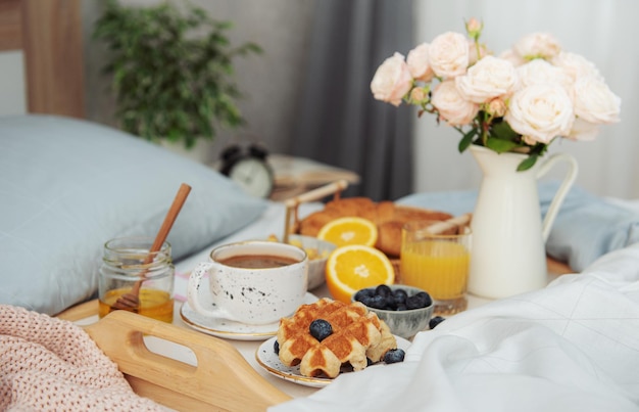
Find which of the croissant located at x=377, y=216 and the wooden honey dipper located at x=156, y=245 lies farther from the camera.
The croissant
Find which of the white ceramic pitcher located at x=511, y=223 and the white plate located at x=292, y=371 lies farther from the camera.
The white ceramic pitcher
